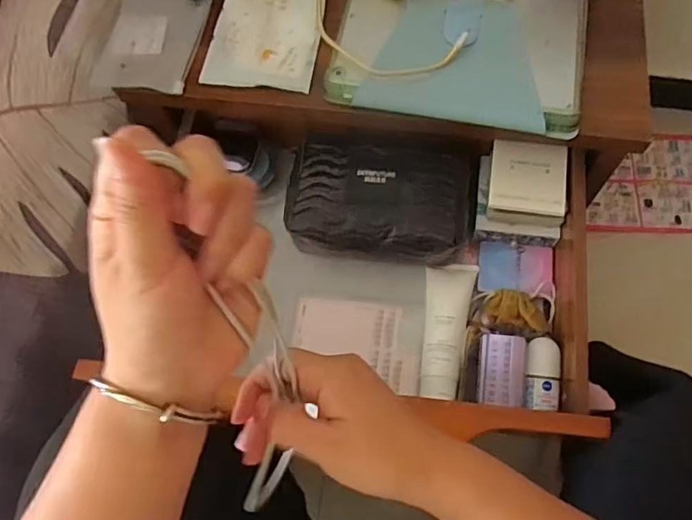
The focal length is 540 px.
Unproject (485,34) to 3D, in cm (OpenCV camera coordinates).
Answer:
(14.6, -23.3, 53.3)

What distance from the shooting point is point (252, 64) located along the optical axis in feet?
1.823

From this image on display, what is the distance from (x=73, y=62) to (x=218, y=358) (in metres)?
0.477

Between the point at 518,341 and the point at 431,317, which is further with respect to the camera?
the point at 431,317

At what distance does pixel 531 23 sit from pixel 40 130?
504 millimetres

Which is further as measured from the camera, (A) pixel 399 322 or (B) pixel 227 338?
(A) pixel 399 322

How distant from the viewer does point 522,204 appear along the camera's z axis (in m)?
0.547

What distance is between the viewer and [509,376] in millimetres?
506

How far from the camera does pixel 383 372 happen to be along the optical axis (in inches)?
22.88

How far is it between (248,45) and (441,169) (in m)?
0.236

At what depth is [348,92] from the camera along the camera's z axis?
0.525 meters

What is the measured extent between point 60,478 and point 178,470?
48 millimetres

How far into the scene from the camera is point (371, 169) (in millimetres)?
566

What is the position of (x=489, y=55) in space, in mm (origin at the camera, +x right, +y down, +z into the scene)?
(148, -210, 527)

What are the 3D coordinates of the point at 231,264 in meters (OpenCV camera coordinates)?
(-0.047, 0.002, 0.238)

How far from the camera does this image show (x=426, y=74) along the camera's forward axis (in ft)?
1.731

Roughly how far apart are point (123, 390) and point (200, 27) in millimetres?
463

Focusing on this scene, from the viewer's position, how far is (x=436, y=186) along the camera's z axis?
0.553 m

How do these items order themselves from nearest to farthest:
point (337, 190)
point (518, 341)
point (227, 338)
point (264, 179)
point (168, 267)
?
point (168, 267)
point (227, 338)
point (518, 341)
point (337, 190)
point (264, 179)

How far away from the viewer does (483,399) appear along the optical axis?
52.0 cm

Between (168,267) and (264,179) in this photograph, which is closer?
(168,267)

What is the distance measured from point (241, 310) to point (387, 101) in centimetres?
33.3

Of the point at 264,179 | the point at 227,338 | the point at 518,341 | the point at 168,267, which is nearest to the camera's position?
the point at 168,267
